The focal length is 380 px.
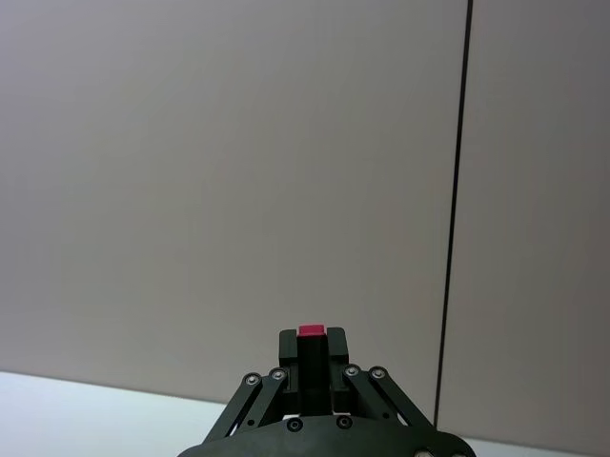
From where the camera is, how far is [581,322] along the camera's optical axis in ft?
1.143

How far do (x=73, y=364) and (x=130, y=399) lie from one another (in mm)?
132

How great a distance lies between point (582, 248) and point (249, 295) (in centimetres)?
33.0

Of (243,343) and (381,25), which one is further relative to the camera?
(243,343)

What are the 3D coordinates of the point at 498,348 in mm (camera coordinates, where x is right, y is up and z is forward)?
(199, -122, 379)

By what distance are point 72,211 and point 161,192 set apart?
13.1 centimetres

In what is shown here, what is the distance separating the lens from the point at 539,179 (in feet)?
1.035

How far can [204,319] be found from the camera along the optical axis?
1.511 feet

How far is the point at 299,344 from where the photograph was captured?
14.7 centimetres

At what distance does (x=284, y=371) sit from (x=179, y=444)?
1.195 ft

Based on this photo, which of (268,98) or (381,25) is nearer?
(381,25)

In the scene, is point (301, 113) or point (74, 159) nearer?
point (301, 113)

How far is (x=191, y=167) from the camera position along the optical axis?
1.289 feet

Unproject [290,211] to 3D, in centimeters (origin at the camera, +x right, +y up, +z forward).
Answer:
(-1.3, 1.7, 38.3)

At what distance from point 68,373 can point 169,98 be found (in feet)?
1.478

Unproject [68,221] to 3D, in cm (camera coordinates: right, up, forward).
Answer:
(-29.0, 0.9, 45.9)

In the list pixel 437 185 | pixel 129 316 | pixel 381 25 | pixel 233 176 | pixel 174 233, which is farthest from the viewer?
pixel 129 316

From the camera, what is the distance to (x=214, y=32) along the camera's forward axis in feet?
1.116

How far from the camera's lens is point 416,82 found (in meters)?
0.314

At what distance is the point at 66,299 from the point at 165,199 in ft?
0.764

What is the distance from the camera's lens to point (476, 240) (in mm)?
347

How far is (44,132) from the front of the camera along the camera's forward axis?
42.1 centimetres

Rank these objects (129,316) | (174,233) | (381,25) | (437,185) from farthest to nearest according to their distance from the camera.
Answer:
(129,316) → (174,233) → (437,185) → (381,25)
